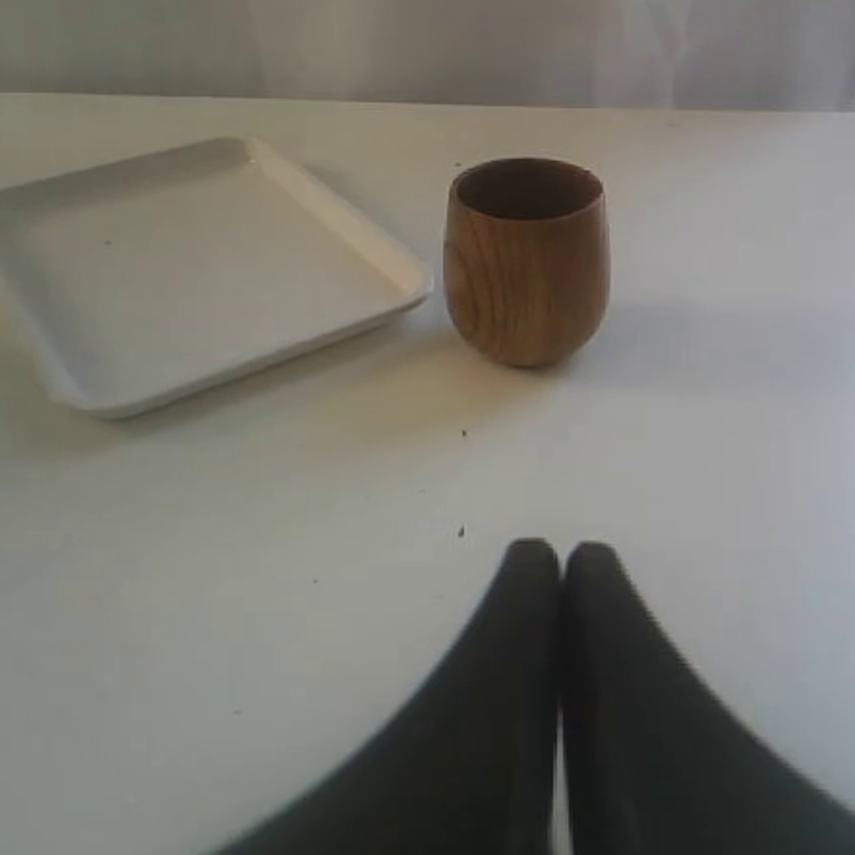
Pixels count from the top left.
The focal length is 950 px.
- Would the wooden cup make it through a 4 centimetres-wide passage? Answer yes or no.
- no
